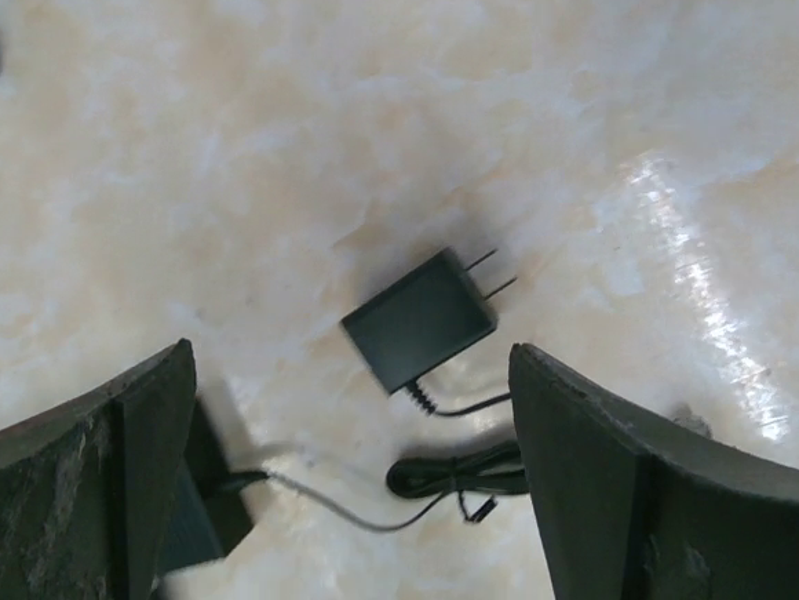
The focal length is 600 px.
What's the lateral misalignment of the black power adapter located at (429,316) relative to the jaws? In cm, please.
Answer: 2.7 cm right
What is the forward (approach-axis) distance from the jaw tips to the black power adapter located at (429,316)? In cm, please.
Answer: 4.8 cm
